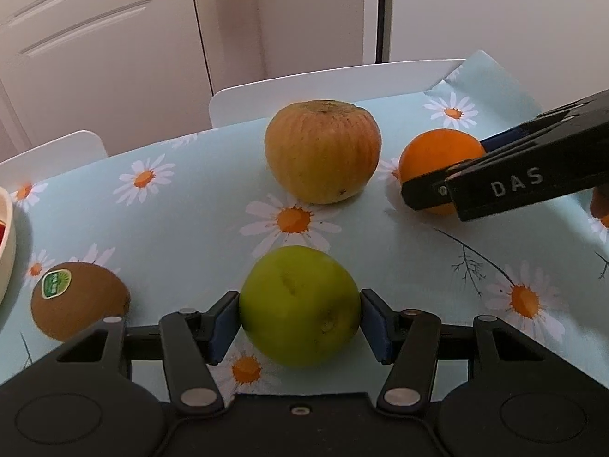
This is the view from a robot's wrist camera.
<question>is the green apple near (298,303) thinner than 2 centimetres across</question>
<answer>no</answer>
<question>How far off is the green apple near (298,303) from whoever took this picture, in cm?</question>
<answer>About 12.2 centimetres from the camera.</answer>
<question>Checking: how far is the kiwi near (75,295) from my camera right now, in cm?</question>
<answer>Approximately 14.8 centimetres.</answer>
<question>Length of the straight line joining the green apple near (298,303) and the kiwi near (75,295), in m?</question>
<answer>Somewhere around 0.120 metres.</answer>
